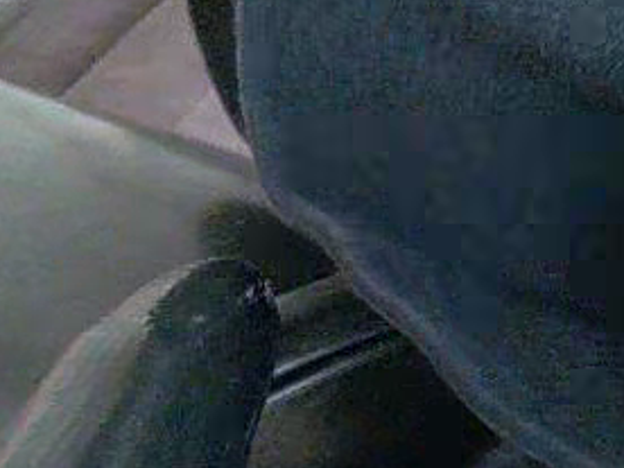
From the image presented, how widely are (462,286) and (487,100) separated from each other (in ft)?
0.066

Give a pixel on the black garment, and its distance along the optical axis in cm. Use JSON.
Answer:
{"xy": [609, 89], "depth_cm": 9.0}

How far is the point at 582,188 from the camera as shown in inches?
3.78

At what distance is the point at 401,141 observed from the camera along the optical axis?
96mm

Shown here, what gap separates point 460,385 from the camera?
0.096 metres

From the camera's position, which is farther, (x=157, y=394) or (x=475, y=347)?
(x=475, y=347)

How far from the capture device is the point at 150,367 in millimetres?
74

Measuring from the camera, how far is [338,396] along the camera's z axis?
108 millimetres

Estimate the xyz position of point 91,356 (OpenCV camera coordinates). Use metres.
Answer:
(-0.017, 0.010, 0.074)

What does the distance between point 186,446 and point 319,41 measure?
0.042m

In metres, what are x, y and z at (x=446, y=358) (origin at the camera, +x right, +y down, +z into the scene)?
(0.014, 0.013, 0.096)

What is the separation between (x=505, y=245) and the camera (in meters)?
0.098

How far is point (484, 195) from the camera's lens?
9.7 centimetres

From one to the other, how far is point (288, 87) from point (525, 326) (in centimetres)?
3.6

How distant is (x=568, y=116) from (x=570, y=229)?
13 millimetres

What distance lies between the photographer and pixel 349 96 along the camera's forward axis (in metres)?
0.095

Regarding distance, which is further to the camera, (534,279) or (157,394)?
(534,279)
